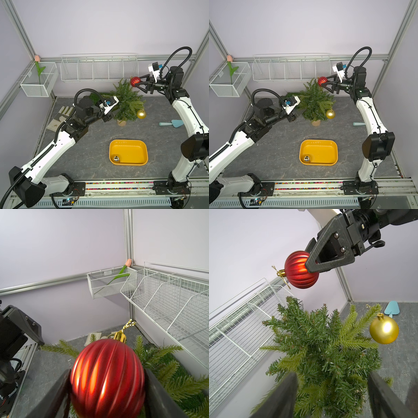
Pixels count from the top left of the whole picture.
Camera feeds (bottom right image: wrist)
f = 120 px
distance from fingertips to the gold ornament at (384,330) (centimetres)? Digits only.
18.2

